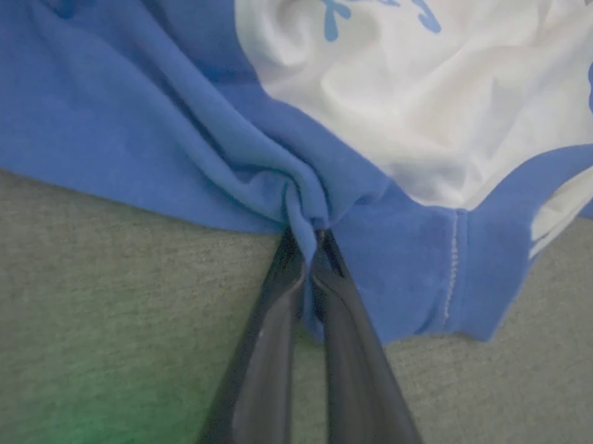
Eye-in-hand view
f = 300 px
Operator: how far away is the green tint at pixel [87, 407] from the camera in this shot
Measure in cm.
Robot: 6.8cm.
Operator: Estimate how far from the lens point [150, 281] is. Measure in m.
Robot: 0.076m.
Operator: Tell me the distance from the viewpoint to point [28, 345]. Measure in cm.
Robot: 6.7cm.
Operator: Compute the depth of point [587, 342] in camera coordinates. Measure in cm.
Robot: 11.7cm.
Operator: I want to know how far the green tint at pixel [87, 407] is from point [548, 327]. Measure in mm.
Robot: 150mm.
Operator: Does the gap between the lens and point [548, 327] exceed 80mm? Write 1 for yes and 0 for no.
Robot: 1
